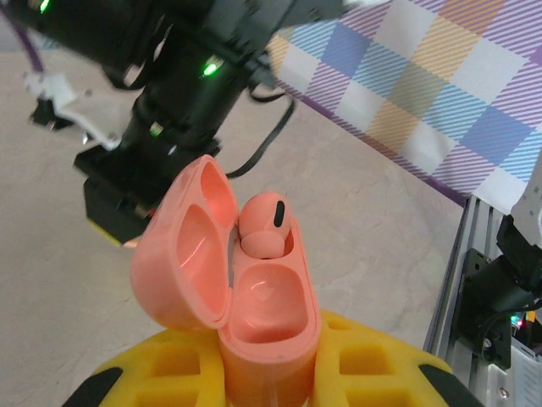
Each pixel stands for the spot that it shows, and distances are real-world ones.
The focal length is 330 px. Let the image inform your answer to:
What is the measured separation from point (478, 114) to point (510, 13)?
168mm

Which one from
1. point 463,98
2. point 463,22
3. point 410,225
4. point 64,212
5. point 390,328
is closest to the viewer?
point 64,212

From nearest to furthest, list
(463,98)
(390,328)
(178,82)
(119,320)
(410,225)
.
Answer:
(178,82)
(119,320)
(390,328)
(410,225)
(463,98)

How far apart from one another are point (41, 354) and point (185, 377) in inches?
10.05

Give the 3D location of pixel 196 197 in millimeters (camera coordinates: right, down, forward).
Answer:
(-15, -1, 73)

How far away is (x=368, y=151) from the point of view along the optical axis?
0.684 metres

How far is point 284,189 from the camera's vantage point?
19.37 inches

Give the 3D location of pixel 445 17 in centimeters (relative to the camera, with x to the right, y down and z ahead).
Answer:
(33.2, -34.7, 61.1)

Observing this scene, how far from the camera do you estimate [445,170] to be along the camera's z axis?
28.16 inches

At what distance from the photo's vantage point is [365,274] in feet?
1.379

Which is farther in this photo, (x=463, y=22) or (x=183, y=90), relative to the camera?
(x=463, y=22)

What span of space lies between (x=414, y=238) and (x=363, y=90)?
0.384m

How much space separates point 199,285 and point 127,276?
0.911 ft

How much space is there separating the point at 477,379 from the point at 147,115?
42.5 centimetres

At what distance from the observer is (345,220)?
1.597ft

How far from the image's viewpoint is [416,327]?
38.6 cm

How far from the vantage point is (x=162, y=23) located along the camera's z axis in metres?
0.179

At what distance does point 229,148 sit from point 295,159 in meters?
0.117

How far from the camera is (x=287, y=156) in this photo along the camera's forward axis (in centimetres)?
56.1

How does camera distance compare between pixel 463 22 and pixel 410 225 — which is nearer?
pixel 410 225

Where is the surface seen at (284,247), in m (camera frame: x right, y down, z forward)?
(0.005, 0.011, 0.090)

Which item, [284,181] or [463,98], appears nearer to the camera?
[284,181]

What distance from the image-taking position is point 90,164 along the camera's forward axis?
0.220 meters
